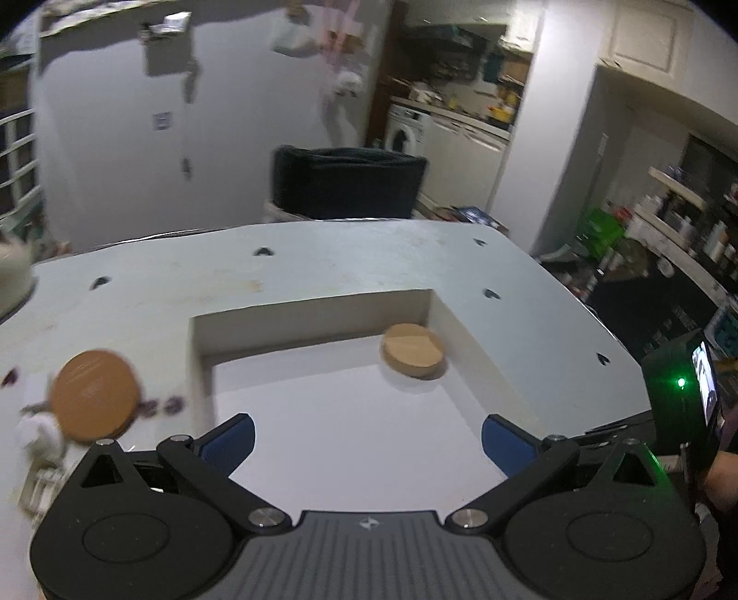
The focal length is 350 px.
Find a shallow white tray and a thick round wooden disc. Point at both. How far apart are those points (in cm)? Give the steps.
Shallow white tray: at (305, 314), depth ≈ 34.8 cm
Thick round wooden disc: at (412, 350), depth ≈ 35.9 cm
Difference in the image plane ≈ 11.6 cm
Depth difference = 35.9 - 34.8 = 1.1 cm
Distance = √(difference in the image plane² + depth difference²) = √(11.6² + 1.1²) = 11.7 cm
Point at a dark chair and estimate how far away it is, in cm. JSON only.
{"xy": [346, 187], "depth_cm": 71.7}
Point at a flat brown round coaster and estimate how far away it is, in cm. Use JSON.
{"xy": [95, 395], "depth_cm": 24.1}
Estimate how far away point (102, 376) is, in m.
0.25
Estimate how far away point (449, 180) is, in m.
2.24
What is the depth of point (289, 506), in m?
0.23
